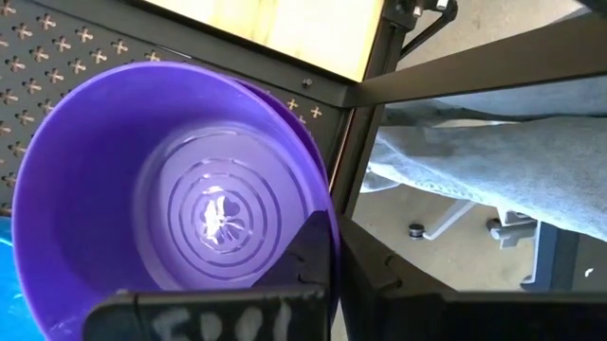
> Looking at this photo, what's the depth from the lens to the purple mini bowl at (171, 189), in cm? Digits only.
14.0
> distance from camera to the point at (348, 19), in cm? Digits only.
19.1
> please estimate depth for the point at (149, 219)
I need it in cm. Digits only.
14.3
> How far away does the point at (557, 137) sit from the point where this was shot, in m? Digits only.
0.414
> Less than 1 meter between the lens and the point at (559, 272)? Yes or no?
Yes.
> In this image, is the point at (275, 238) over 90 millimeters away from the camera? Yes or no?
Yes.
